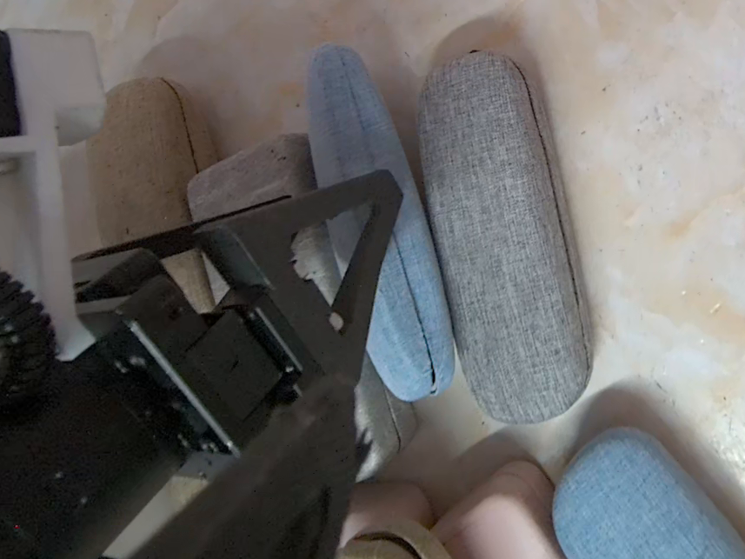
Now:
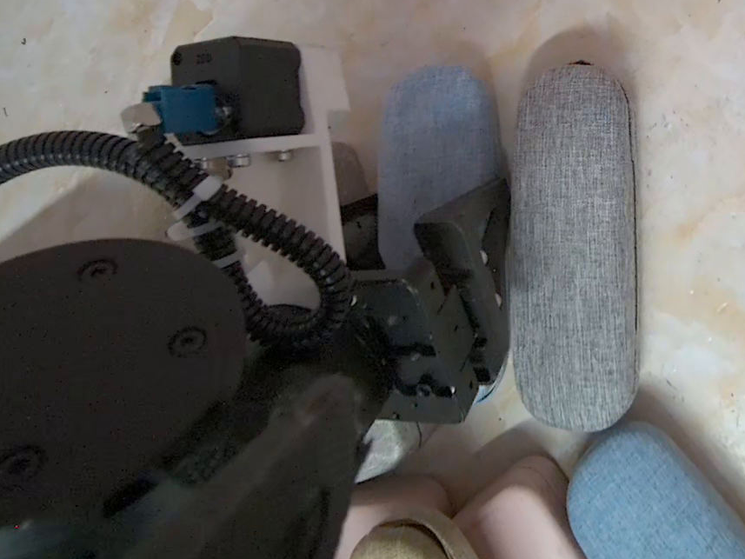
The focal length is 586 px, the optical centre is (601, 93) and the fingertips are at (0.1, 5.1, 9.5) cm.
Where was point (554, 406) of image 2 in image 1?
[509, 402]
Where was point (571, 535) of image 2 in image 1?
[557, 546]
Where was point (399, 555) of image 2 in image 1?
out of view
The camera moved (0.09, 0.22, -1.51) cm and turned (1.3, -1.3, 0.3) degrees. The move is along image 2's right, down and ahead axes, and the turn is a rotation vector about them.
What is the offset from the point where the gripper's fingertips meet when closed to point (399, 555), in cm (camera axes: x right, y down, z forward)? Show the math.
Match in image 1: out of view, so can't triangulate
Estimated depth ≈ 25.1 cm
Right of the camera ≈ -8.7 cm
Down from the camera ≈ 18.6 cm
From the fingertips = (right, down, depth) - fingertips = (-8.7, 18.6, 25.1) - (0.1, 5.1, 9.5) = (-8.8, 13.5, 15.6) cm
Between the fingers? no
